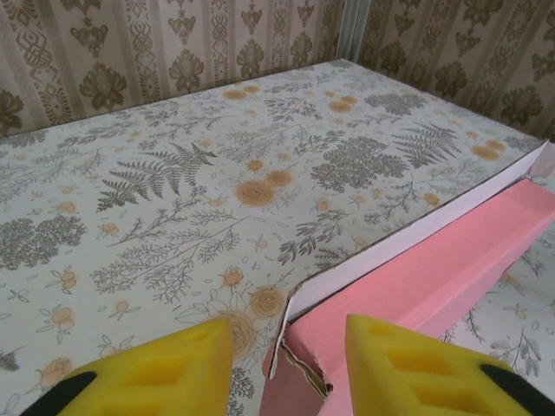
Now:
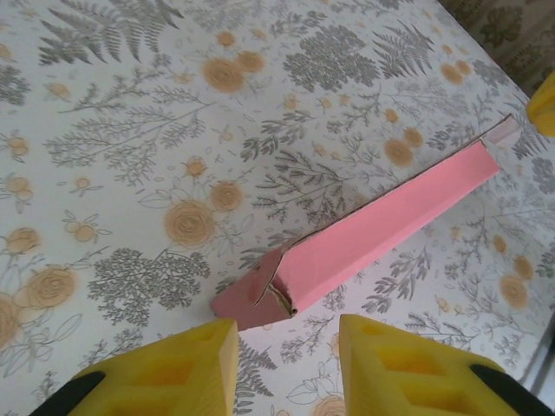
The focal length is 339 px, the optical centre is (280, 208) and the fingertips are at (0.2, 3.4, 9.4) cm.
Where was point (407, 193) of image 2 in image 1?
[452, 235]
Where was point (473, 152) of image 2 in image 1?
[522, 189]
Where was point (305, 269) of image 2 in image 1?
[335, 330]
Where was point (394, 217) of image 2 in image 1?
[440, 260]
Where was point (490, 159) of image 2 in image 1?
[547, 192]
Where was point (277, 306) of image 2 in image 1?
[306, 384]
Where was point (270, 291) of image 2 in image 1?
[291, 362]
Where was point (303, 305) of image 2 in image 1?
[339, 378]
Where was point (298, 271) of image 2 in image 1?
[326, 334]
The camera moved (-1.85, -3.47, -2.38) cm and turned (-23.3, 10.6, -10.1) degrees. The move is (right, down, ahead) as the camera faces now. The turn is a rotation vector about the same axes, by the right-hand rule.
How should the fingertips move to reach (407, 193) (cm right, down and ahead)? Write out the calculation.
Match in image 1: (452, 235)
Lens distortion: small
Corrected for the turn = (452, 235) rotated by (23.3, -10.6, 10.1) degrees = (388, 121)
Parallax in y = 121 - 193 = -72 px
Pixels from centre = 121 - 208 = -87 px
Depth = (focal length · move down - pixels from centre · move ahead) / parallax = (339 · (-3.47) - (-87) · (-2.38)) / (-72) = (-1176.33 - 207.06) / (-72) = -1383.39 / (-72) = 19.2 cm
Right of the camera = (x - centre x) · depth / focal length = (407 - 280) · 19.2 / 339 = 7.2 cm
Down from the camera = (y - centre y) · depth / focal length = (193 - 208) · 19.2 / 339 = -0.8 cm
Offset = (right, down, depth) - fingertips = (7.2, -0.8, 19.2) - (0.2, 3.4, 9.4) = (7.0, -4.2, 9.8) cm
Between the fingers? no
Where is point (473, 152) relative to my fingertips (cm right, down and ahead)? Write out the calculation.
Match in image 1: (522, 189)
Lens distortion: small
Corrected for the turn = (522, 189) rotated by (23.3, -10.6, 10.1) degrees = (464, 89)
Parallax in y = 89 - 152 = -63 px
Pixels from centre = 89 - 208 = -119 px
Depth = (focal length · move down - pixels from centre · move ahead) / parallax = (339 · (-3.47) - (-119) · (-2.38)) / (-63) = (-1176.33 - 283.22) / (-63) = -1459.55 / (-63) = 23.2 cm
Right of the camera = (x - centre x) · depth / focal length = (473 - 280) · 23.2 / 339 = 13.2 cm
Down from the camera = (y - centre y) · depth / focal length = (152 - 208) · 23.2 / 339 = -3.8 cm
Offset = (right, down, depth) - fingertips = (13.2, -3.8, 23.2) - (0.2, 3.4, 9.4) = (13.0, -7.2, 13.8) cm
Between the fingers? no
